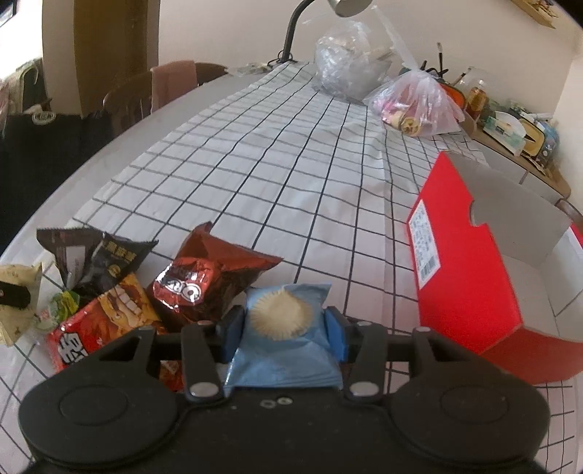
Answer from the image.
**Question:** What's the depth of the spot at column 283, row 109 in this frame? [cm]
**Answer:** around 51.3 centimetres

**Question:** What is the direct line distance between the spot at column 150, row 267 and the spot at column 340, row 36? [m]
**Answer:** around 0.733 metres

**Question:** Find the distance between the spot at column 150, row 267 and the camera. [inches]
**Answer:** around 8.8 inches

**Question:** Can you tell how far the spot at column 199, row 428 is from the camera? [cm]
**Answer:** around 4.4 centimetres

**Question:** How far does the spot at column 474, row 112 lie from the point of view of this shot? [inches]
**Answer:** around 27.3 inches

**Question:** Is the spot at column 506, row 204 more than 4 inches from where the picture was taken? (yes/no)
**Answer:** yes

